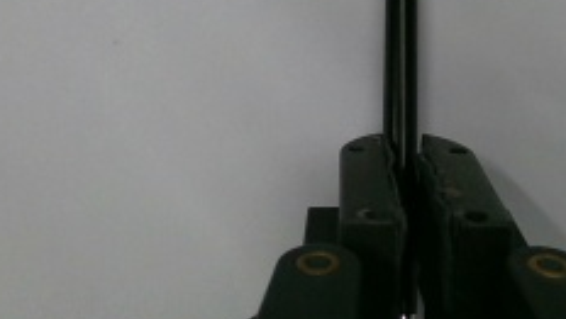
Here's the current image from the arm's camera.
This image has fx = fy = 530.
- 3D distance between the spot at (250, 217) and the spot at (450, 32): 6.0 cm
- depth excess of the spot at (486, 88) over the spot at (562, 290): 5.4 cm
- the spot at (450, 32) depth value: 11.5 cm
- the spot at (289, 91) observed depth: 11.8 cm
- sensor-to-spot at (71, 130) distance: 12.3 cm
